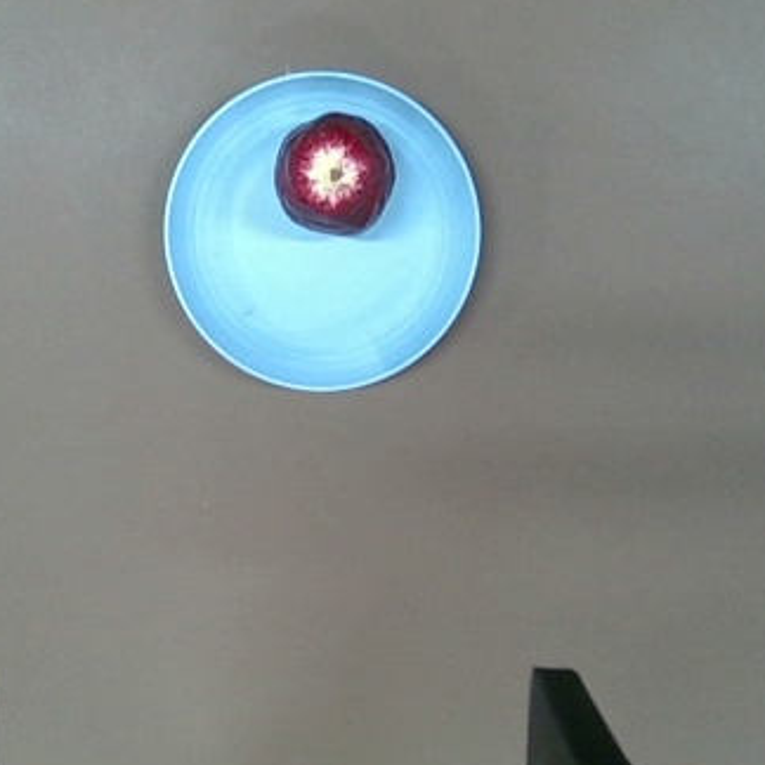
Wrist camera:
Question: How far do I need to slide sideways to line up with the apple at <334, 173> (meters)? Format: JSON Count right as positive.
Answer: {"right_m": 0.019}

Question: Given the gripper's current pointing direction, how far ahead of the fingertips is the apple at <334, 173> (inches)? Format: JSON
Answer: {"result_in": 14.1}

